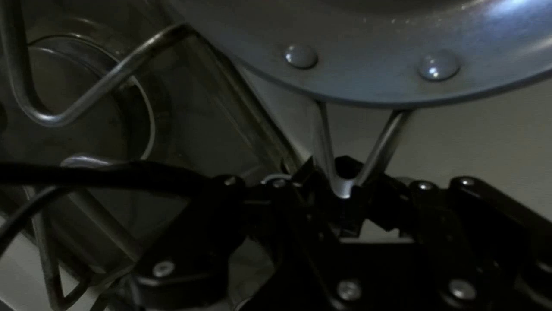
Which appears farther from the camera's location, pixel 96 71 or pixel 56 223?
pixel 56 223

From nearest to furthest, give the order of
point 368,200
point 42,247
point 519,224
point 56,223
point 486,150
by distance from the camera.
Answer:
point 519,224 → point 368,200 → point 486,150 → point 42,247 → point 56,223

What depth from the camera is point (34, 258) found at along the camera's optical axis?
0.259 meters

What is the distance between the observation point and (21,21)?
0.455 feet

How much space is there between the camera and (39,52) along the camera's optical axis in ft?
0.557

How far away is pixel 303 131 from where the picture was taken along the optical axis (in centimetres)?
17.9

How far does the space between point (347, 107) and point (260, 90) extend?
0.157ft

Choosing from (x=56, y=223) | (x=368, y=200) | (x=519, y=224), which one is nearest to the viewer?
(x=519, y=224)

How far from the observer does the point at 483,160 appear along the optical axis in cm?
17.2

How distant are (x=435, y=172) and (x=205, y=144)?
140mm

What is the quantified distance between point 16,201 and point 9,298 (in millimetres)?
105

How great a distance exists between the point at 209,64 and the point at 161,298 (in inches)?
5.12

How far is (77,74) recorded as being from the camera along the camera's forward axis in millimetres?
173

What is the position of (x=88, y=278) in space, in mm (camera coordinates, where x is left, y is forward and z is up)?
(152, 254, -97)

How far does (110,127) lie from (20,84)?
0.045 metres

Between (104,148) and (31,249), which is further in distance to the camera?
(31,249)

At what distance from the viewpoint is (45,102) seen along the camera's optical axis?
179mm

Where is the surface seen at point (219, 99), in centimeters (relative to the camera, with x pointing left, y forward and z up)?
(3.5, 18.8, 3.4)

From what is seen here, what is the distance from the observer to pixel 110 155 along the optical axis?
0.191m

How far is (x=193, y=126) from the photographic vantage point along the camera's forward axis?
202mm

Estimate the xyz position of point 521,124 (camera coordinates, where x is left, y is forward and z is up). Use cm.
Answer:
(-12.4, 16.2, 1.7)

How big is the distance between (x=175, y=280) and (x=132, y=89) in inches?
5.72

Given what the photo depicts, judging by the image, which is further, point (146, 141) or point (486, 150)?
point (146, 141)
